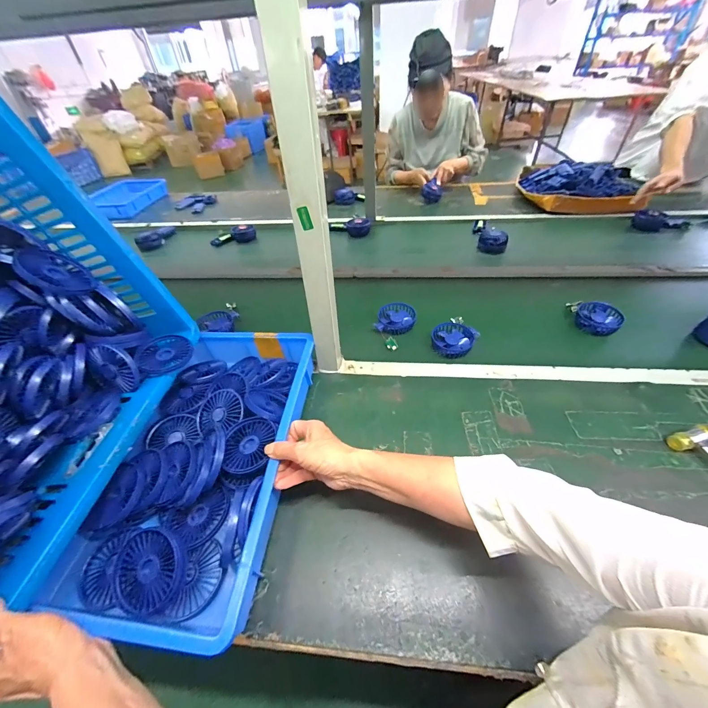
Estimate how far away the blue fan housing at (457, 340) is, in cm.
66.4
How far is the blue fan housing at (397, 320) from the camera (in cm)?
72.6
